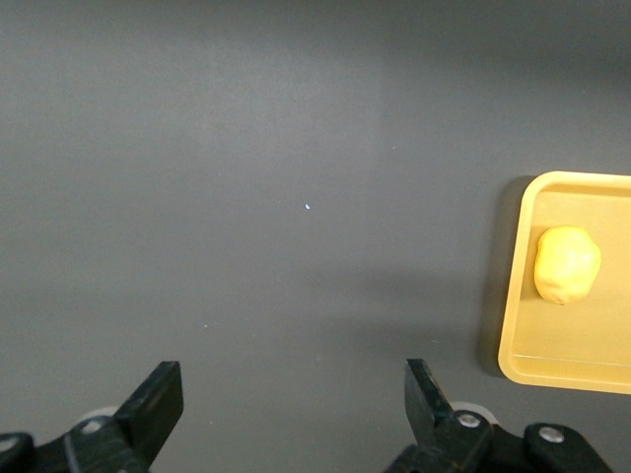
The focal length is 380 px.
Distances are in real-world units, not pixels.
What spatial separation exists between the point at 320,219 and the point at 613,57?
387 millimetres

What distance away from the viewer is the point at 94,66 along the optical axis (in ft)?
1.558

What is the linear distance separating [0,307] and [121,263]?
0.196 metres

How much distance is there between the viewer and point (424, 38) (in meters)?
0.447

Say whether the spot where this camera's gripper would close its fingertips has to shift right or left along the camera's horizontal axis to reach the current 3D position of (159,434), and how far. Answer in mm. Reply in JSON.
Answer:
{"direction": "left", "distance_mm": 44}

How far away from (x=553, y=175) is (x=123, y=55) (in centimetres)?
53.6

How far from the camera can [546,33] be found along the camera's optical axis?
1.437ft

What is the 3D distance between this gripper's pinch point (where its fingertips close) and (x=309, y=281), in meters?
0.338

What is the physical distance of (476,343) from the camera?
0.502m

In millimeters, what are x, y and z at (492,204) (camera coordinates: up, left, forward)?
(45, -216, 472)

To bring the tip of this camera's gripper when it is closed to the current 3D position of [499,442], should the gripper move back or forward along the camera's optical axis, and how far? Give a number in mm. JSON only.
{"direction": "back", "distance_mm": 63}

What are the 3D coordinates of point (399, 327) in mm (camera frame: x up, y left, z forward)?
(-115, -107, 505)

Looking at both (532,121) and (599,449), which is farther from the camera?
(599,449)

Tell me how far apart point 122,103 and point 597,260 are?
2.000ft

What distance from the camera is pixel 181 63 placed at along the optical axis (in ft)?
1.536

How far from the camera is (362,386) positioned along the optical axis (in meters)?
0.522

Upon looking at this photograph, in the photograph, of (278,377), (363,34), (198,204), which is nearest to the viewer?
(363,34)

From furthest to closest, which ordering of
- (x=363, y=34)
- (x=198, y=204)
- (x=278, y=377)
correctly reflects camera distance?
1. (x=278, y=377)
2. (x=198, y=204)
3. (x=363, y=34)

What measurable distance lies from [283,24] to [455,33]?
8.03 inches

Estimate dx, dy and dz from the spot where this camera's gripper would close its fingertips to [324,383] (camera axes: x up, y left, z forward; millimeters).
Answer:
(-135, -19, 360)

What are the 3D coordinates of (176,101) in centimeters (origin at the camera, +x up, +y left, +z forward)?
(17.5, 17.7, 47.6)

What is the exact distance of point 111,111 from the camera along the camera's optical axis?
483mm

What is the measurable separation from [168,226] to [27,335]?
10.64 inches

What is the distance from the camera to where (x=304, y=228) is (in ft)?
1.612

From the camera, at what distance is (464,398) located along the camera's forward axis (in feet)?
1.691

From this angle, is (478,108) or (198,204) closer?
(478,108)
